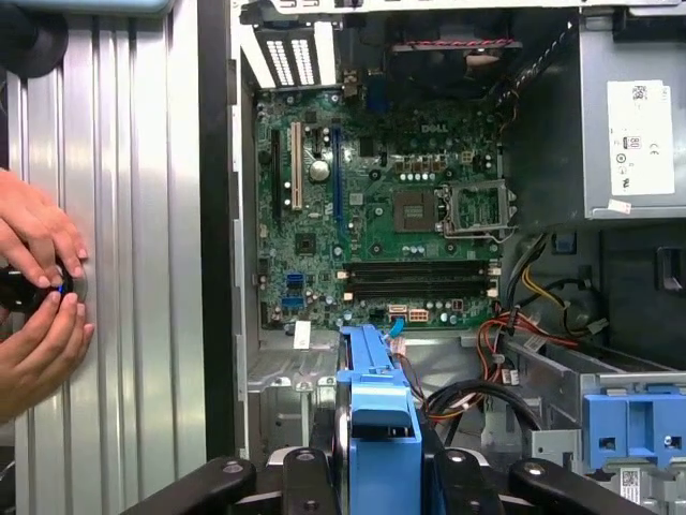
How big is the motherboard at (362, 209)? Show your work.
Physical span ~ 24.5 cm
Endpoints: (258, 209), (508, 209)
Span in pixels = 508 - 258 = 250 px
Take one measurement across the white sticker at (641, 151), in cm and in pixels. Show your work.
Physical span ~ 7.7 cm
Endpoints: (638, 81), (643, 194)
Span in pixels = sqrt((643 - 638)**2 + (194 - 81)**2) = 113 px
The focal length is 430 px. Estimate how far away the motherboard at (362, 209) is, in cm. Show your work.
Depth = focal length * physical span / span in pixels = 430 * 24.5 / 250 = 42.1 cm
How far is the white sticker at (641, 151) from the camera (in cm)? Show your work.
Depth = focal length * physical span / span in pixels = 430 * 7.7 / 113 = 29.3 cm
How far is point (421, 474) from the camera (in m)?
0.116
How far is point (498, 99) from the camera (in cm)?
42.3
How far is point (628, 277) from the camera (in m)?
0.389
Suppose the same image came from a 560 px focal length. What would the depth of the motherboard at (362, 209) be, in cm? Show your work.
Depth = focal length * physical span / span in pixels = 560 * 24.5 / 250 = 54.9 cm
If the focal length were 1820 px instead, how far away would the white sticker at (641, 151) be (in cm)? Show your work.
Depth = focal length * physical span / span in pixels = 1820 * 7.7 / 113 = 124.0 cm
